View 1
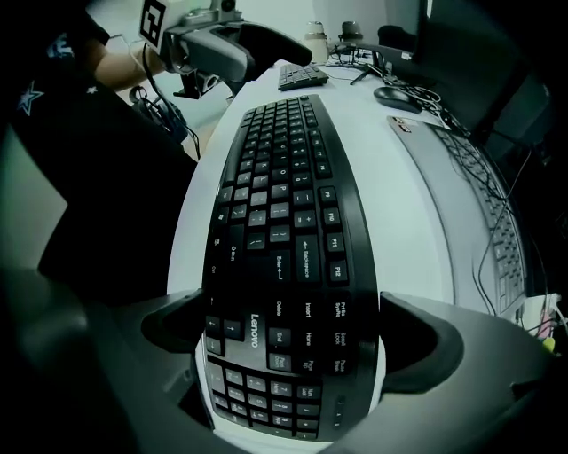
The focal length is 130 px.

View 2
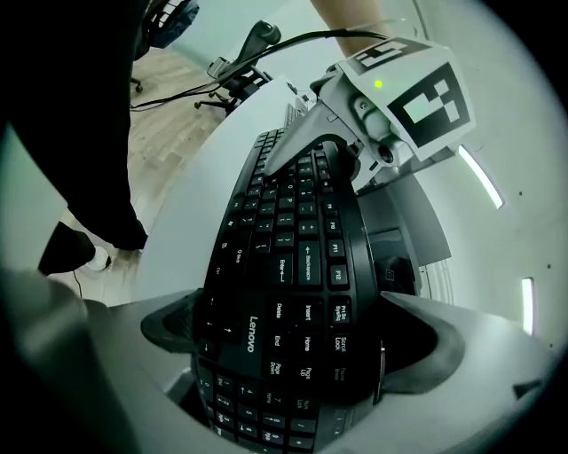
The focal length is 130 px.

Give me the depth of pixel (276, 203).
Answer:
It's roughly 12.9 centimeters from the lens.
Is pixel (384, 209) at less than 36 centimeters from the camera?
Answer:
No
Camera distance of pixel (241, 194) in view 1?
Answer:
The camera is 12.4 centimeters from pixel (241, 194) in view 1.
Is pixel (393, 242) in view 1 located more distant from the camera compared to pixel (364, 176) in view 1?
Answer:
No
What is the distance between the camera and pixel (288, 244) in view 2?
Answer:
I'd say 11.0 centimeters.
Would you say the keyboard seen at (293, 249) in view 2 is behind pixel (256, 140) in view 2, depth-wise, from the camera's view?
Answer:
No
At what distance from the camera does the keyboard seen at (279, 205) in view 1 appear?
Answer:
Roughly 11.4 centimeters from the viewpoint.
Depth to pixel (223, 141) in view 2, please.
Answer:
Looks like 16.9 centimeters.
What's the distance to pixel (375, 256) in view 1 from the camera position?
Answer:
The depth is 10.0 centimeters.
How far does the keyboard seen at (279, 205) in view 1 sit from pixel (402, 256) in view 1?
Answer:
Close to 11.9 centimeters.
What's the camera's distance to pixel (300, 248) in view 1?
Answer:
10.3 centimeters, roughly.
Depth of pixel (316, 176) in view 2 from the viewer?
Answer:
Roughly 13.6 centimeters from the viewpoint.
